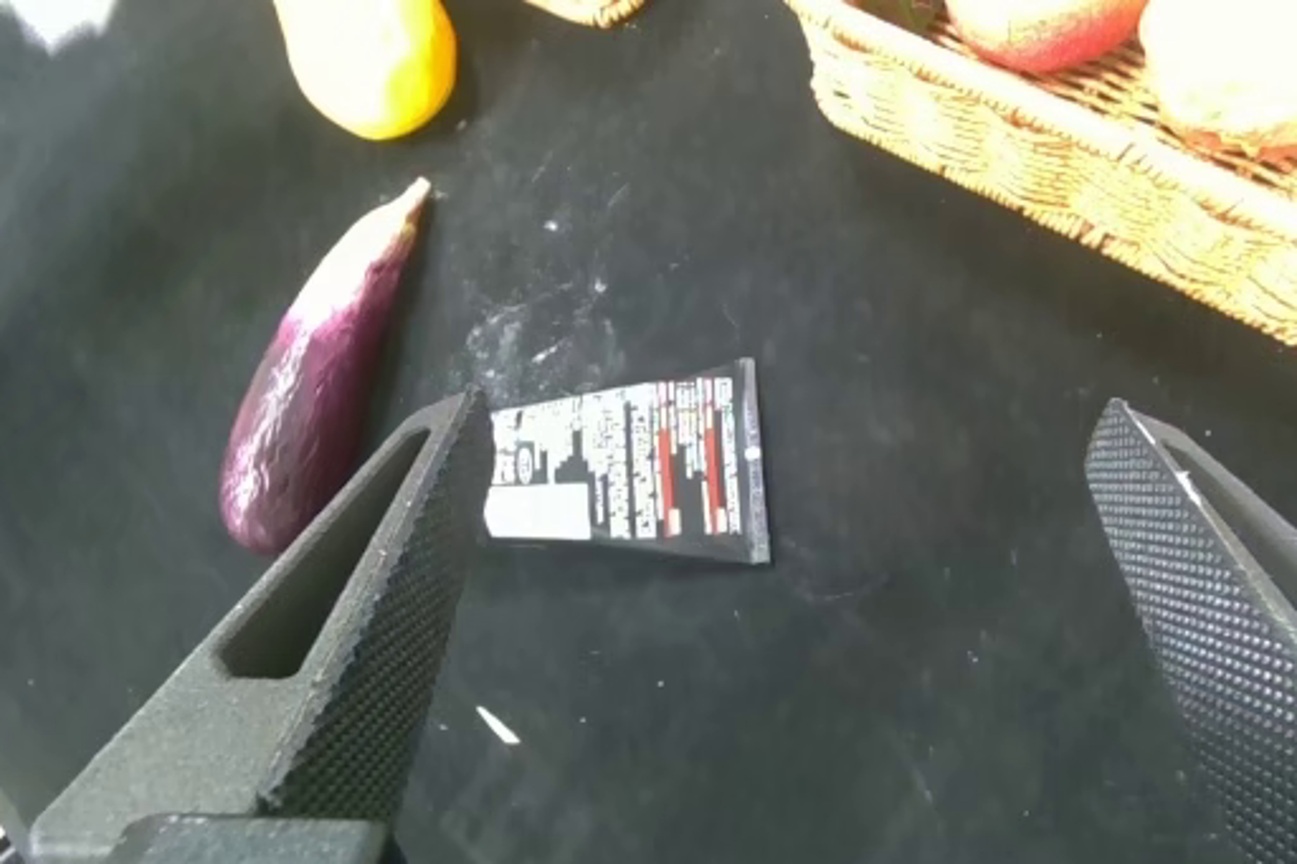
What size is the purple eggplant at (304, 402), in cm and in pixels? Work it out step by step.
Actual size ≈ 14.5 cm
Edge pixels: (264, 553), (353, 226)
Apparent size = √((353 - 264)² + (553 - 226)²) = 339 px
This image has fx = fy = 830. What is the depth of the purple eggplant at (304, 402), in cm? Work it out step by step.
Depth = focal length · actual size / apparent size = 830 · 14.5 / 339 = 35.5 cm
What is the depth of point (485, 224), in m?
0.36
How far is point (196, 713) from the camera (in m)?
0.07
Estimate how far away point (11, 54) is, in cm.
49.0
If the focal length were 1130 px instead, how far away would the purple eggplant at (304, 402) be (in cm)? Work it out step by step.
Depth = focal length · actual size / apparent size = 1130 · 14.5 / 339 = 48.3 cm
